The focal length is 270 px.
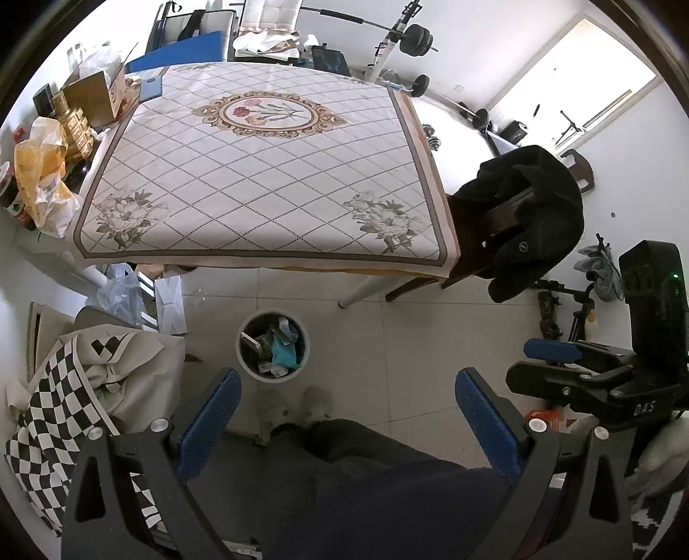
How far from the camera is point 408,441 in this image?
3.611 ft

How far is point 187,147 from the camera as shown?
43.0cm

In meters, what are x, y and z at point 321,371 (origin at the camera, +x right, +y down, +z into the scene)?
(-0.099, 0.338, 1.083)

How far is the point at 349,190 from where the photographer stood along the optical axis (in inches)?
20.49

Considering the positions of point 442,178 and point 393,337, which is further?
point 442,178

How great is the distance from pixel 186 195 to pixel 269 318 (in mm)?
542

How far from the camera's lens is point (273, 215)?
1.472ft

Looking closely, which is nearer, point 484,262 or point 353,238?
point 353,238

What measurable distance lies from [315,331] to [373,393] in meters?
0.384

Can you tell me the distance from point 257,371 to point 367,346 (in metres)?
0.534

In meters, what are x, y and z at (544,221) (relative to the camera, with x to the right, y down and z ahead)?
(0.763, -0.270, 0.769)

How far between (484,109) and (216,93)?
2.946 metres

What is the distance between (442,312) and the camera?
4.463ft

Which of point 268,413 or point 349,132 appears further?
point 268,413

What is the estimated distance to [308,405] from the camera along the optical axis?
0.994 metres

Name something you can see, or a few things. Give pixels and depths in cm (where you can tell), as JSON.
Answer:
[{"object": "yellow plastic bag", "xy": [41, 172]}, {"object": "bin", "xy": [272, 345], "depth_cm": 88.6}]

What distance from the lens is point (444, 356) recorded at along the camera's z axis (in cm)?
129.4

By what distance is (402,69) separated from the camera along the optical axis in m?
1.904
